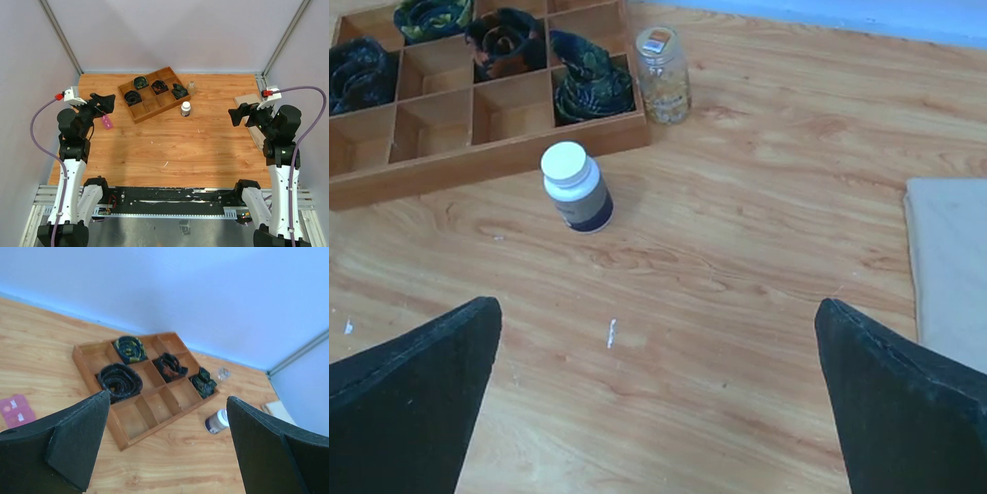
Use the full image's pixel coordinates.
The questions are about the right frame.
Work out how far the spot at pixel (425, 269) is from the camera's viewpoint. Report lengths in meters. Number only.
0.530

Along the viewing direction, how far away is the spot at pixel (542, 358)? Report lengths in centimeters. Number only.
47.1

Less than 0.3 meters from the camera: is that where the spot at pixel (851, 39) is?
No

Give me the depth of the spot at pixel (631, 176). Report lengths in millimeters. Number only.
545

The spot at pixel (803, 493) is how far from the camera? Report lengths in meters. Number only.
0.393

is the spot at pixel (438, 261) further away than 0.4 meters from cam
Yes

